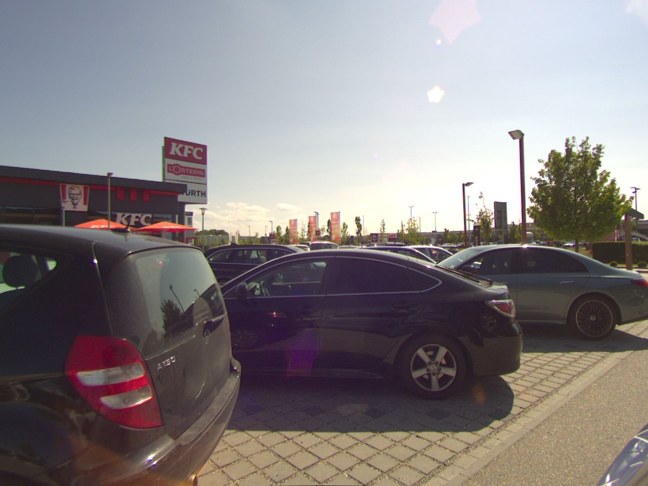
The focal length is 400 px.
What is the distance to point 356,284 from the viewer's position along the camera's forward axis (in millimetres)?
5528

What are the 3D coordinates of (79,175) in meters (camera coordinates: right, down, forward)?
(-18.20, -4.81, 29.91)

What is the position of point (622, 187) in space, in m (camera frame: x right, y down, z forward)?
(10.85, -1.94, 14.58)

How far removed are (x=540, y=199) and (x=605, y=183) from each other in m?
2.16

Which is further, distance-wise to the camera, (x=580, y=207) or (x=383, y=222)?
(x=383, y=222)

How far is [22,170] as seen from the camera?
90.9 feet

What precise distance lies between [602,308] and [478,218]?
33287mm

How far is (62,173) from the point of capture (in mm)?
29218

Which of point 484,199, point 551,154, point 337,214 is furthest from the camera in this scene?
point 337,214

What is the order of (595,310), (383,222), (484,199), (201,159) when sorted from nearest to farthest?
1. (595,310)
2. (484,199)
3. (383,222)
4. (201,159)

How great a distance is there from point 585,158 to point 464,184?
16.9m

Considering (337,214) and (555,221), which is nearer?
(555,221)

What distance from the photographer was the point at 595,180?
14.2 metres

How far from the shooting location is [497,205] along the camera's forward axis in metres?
43.6

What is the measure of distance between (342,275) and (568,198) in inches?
523

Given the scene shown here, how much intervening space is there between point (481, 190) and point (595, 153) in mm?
23805

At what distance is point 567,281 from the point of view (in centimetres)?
634

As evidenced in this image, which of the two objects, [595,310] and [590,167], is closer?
[595,310]

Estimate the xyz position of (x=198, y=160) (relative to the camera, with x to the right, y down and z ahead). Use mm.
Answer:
(-22546, -14277, 72115)

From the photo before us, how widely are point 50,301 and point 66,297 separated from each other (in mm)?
104

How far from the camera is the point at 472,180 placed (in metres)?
30.8

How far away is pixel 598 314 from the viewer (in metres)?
6.37

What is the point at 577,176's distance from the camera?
14948 mm
